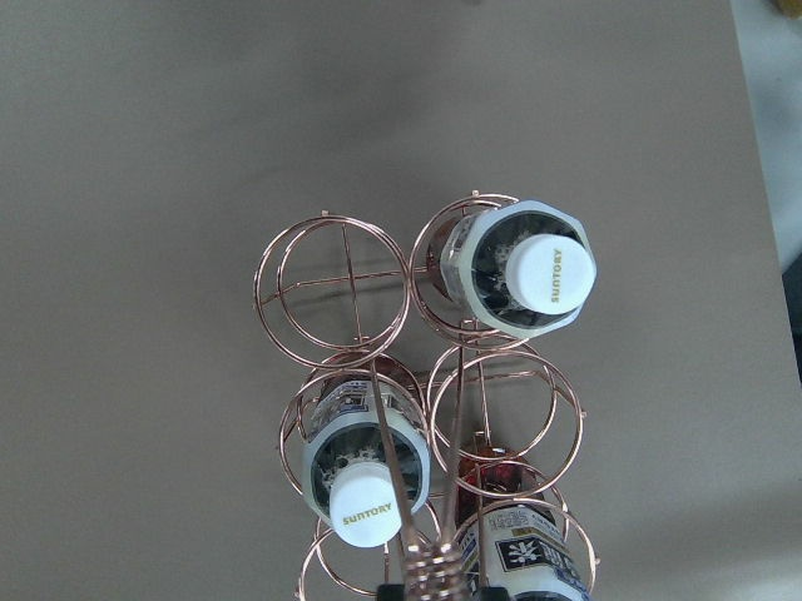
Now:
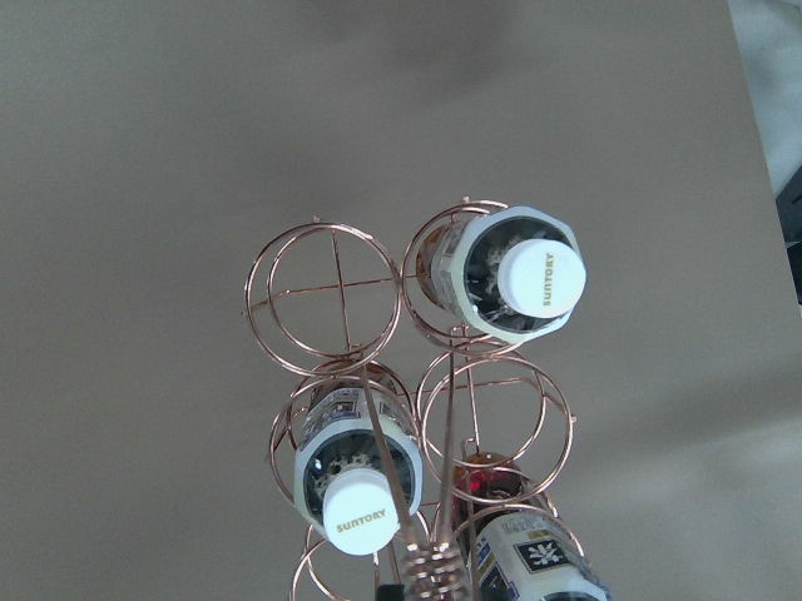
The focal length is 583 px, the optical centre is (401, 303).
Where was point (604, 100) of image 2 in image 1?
[620, 108]
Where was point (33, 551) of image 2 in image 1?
out of view
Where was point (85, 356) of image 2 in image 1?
out of view
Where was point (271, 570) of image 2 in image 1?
out of view
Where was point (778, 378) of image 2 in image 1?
out of view
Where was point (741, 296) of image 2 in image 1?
[781, 355]
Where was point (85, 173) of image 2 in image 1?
out of view
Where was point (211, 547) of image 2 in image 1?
out of view
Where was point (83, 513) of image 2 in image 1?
out of view
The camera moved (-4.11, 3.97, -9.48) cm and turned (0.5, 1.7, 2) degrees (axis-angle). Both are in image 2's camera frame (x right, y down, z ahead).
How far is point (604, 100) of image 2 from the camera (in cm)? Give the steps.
Same point in image 1: (620, 108)
Lens distortion: small
Corrected for the turn = (620, 108) rotated by (-0.5, -1.7, -2) degrees = (593, 109)
Parallax in x = 593 − 604 = -11 px
Pixels from centre = 593 − 401 = 192 px
Depth = (focal length × move right − pixels from centre × move ahead) / parallax = (583 × (-4.11) − 192 × (-9.48)) / (-11) = (-2396.13 − (-1820.16)) / (-11) = -575.97 / (-11) = 52.4 cm
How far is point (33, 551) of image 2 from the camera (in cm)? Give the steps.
Same point in image 1: out of view, so can't triangulate
Estimated depth ≈ 55.9 cm
